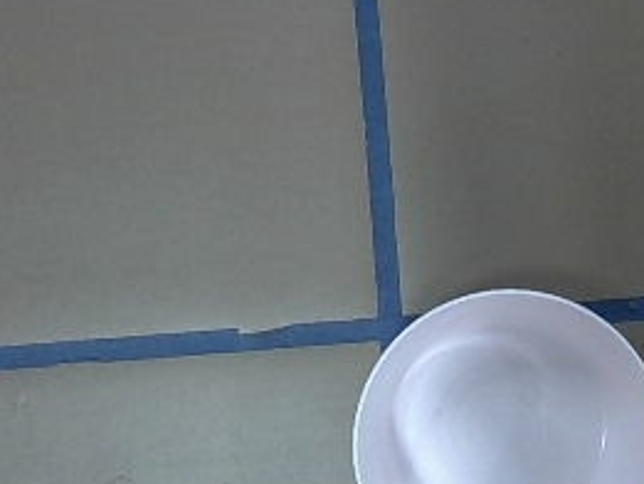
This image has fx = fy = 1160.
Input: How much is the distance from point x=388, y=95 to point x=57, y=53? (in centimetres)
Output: about 13.8 cm
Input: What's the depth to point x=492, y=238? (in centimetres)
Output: about 48.0 cm
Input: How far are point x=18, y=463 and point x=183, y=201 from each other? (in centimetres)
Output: about 13.1 cm
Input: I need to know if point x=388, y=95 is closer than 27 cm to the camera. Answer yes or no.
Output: no
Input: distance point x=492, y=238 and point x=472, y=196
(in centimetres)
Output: about 1.9 cm
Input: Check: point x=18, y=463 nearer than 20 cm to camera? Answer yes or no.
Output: no
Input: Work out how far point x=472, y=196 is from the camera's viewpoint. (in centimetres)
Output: about 48.1 cm
